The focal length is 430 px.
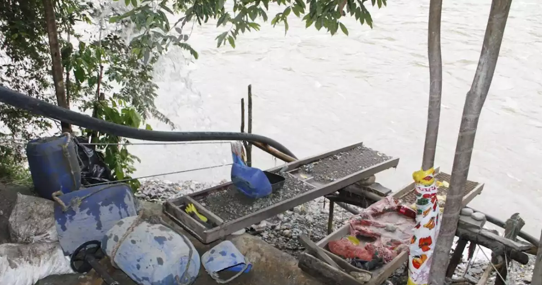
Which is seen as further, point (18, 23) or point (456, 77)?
point (456, 77)

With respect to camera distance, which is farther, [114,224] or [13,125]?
[13,125]

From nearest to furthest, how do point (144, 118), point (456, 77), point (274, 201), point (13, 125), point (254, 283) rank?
point (254, 283) < point (274, 201) < point (13, 125) < point (144, 118) < point (456, 77)

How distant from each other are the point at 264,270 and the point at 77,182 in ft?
5.68

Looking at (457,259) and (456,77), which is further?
(456,77)

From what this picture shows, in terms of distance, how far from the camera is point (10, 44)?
4.88 m

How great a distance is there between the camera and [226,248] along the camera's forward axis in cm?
329

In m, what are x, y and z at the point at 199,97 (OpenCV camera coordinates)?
(-2.29, -1.45, 13.72)

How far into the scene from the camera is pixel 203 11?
3.29 m

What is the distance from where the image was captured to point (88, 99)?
6510 mm

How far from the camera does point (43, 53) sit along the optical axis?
204 inches

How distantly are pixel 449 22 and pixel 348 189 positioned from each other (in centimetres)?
1587

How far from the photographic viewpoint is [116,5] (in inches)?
250

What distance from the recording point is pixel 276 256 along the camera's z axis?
3.54m

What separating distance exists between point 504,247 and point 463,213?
0.51 m

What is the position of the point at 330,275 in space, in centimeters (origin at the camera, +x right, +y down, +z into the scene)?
(44, 97, 313)

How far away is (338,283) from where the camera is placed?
10.2 ft

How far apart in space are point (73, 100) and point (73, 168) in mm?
2564

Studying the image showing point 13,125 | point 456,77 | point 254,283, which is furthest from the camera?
point 456,77

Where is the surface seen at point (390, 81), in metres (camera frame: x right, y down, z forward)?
(4.13, -2.10, 14.77)

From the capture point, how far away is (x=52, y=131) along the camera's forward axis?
8.84 meters

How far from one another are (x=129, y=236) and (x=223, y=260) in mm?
697

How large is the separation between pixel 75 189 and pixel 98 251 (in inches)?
26.9
